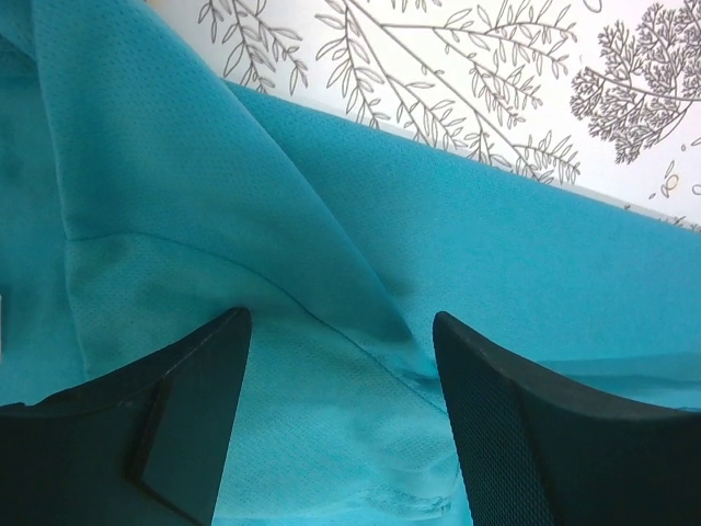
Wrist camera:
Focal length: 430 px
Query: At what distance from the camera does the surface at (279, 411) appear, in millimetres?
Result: 167
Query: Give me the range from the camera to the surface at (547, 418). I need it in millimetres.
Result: 66
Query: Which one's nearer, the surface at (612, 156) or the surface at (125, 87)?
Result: surface at (125, 87)
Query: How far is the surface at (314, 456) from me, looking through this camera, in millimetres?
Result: 176
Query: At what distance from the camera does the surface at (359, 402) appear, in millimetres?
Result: 171
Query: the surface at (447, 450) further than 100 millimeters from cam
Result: Yep
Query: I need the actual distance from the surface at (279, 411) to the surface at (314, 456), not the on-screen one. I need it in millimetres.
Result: 26
